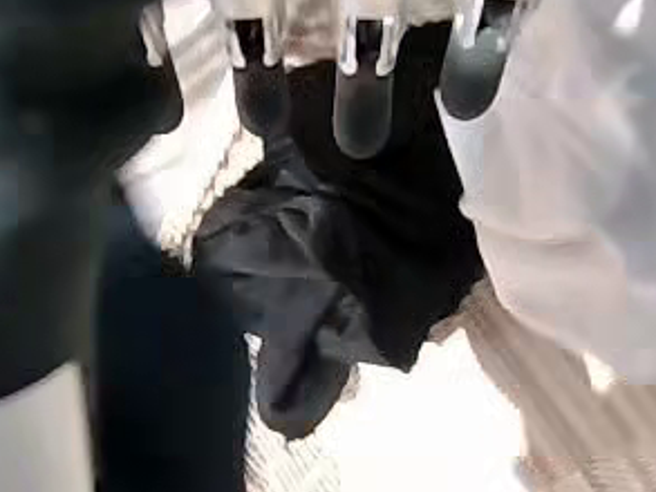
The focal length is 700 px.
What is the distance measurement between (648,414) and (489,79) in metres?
0.194

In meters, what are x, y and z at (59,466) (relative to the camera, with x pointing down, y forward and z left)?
(0.022, 0.068, 0.027)

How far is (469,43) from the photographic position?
14.4 cm

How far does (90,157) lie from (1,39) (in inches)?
0.42

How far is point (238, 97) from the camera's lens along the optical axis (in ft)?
0.558

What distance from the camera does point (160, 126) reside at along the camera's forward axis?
0.061 meters

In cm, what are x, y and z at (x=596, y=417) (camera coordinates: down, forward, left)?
(7.2, 30.2, -11.2)

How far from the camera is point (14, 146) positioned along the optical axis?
5.2 centimetres

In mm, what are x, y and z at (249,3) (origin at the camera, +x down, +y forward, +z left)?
(-48, 146, 16)

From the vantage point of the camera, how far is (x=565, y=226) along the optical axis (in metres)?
0.217

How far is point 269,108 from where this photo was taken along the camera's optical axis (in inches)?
6.77

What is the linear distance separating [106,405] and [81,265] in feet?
0.231

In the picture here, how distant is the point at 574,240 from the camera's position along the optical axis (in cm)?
21.8

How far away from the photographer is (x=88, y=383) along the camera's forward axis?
7.0 cm

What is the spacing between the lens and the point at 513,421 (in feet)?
1.079
